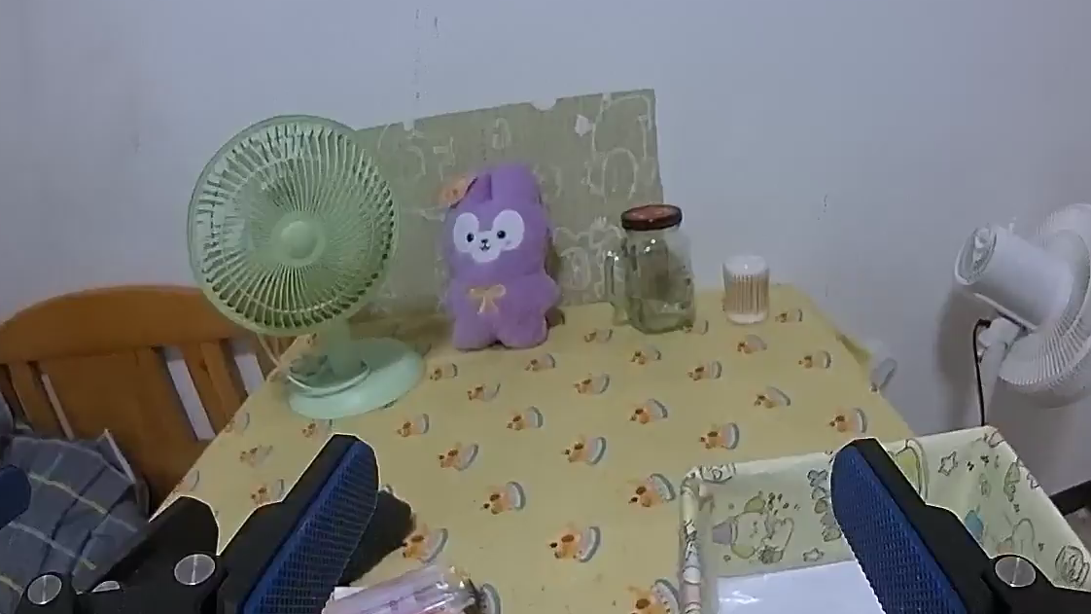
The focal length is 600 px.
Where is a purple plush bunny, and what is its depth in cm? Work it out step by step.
Pixel: (502, 294)
Edges: (498, 167), (504, 345)
Span in the image = sqrt((504 - 498)^2 + (345 - 167)^2) = 178 px
Real span ≈ 22.0 cm
Distance from the camera = focal length * real span / span in the image = 600 * 22.0 / 178 = 74.2 cm
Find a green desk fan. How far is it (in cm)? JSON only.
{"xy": [292, 215], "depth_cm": 48.6}
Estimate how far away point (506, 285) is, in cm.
69.3
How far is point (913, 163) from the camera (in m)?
0.761
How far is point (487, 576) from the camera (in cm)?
37.3
